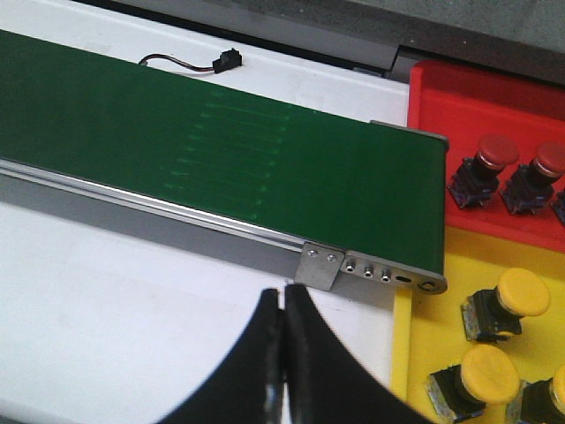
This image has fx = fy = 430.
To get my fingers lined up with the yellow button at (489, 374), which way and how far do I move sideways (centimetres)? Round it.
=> Roughly 14 centimetres to the right for the yellow button at (489, 374).
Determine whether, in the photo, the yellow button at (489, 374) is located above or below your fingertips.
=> In the photo, the yellow button at (489, 374) is below the fingertips.
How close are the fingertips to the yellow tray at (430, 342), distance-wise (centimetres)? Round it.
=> Estimated at 30 centimetres.
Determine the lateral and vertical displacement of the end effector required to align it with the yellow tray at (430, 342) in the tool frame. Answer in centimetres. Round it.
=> The sideways and vertical offset from the gripper's axis to the yellow tray at (430, 342) is 13 centimetres to the right and 17 centimetres down.
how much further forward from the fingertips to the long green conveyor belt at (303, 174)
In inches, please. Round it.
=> 11 inches ahead.
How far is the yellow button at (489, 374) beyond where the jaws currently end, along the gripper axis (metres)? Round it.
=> About 0.13 metres, forward only.
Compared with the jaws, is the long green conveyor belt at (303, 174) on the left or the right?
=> Right, judging by the image.
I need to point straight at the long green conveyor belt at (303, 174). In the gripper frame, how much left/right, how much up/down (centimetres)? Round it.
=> The alignment correction needed for the long green conveyor belt at (303, 174) in the gripper's own frame is 2 centimetres to the right and 4 centimetres down.
